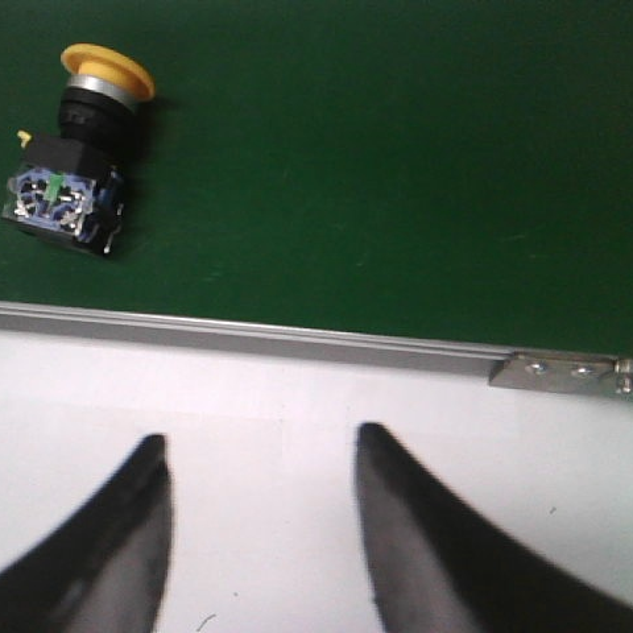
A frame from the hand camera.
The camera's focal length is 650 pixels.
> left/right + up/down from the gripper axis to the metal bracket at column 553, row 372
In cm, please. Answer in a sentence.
Move the gripper 11 cm to the right and 4 cm down.
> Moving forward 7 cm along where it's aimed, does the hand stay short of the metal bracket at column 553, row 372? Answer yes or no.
yes
